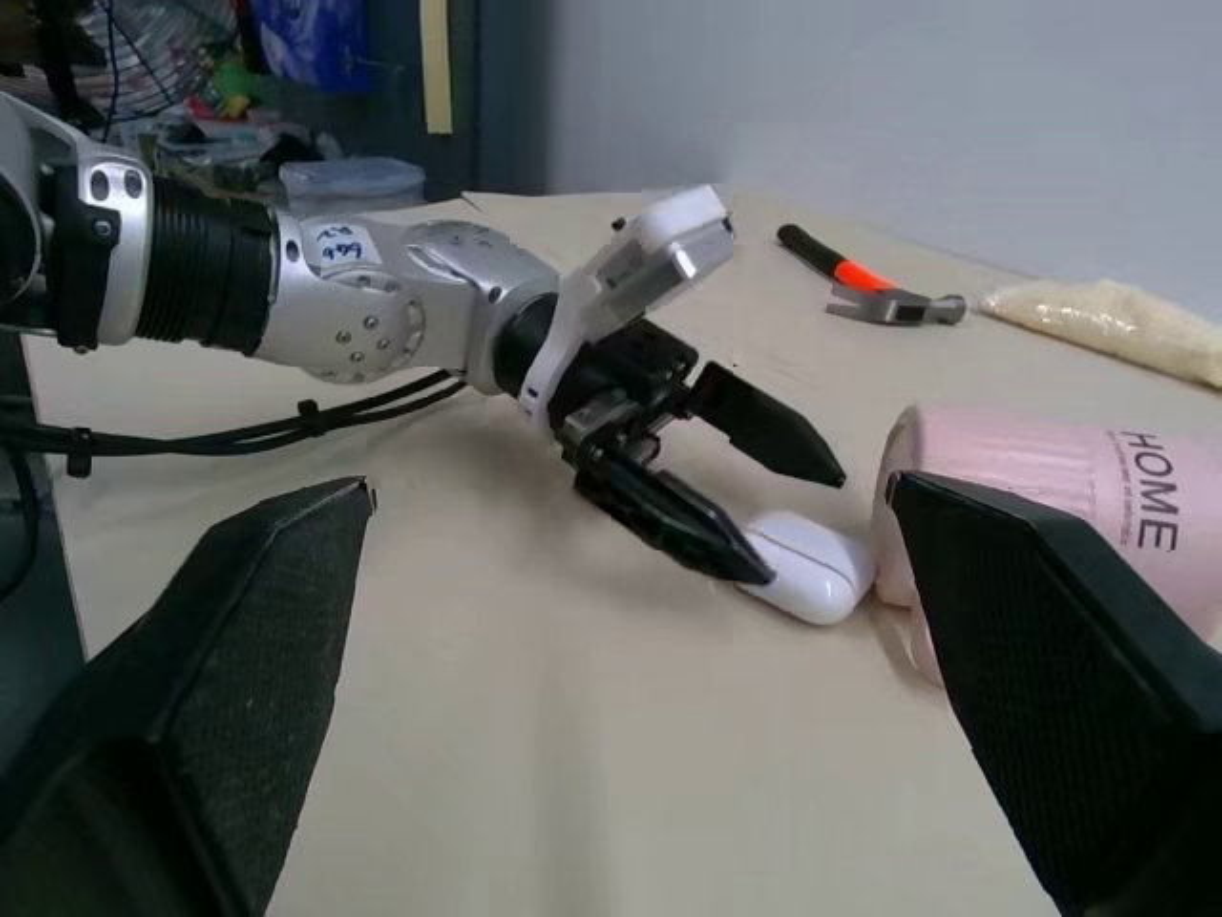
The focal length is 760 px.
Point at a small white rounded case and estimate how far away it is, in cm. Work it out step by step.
Location: (810, 566)
Opposite edges: (783, 609), (821, 526)
Apparent size = √((821 - 783)² + (609 - 526)²) = 91 px
Real size ≈ 3.5 cm
Distance = focal length × real size / apparent size = 760 × 3.5 / 91 = 29.2 cm
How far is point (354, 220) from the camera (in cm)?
28.6
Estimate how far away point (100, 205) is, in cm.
22.4
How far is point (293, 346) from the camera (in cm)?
27.5
